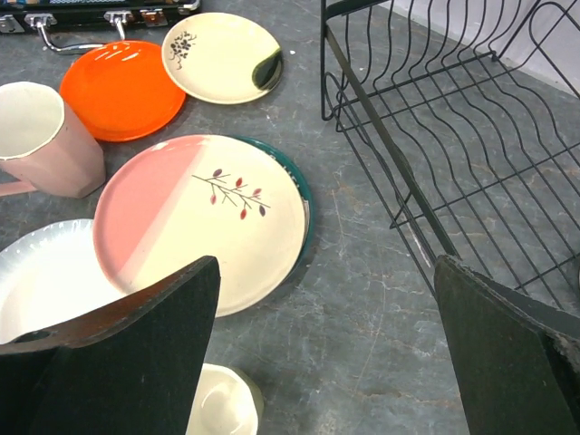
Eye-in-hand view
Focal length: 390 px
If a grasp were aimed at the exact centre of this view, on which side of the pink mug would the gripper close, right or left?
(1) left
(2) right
(2)

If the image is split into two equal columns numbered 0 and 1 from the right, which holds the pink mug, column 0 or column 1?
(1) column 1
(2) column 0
(1)

